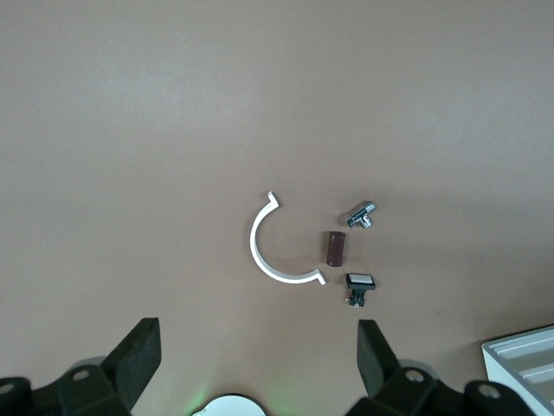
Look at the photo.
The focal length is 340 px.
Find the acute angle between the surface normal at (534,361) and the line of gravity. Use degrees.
Around 77 degrees.
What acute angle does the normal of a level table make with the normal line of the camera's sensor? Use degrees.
Around 12 degrees.
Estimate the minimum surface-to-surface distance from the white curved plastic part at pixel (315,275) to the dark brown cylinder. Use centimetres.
Around 2.1 centimetres.
